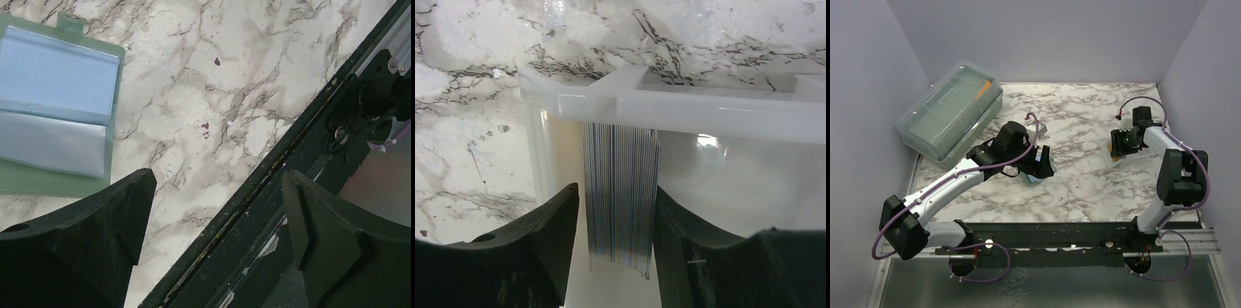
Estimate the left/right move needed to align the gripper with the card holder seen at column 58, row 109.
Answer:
15.4 centimetres to the left
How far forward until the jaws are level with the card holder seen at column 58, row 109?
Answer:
10.7 centimetres
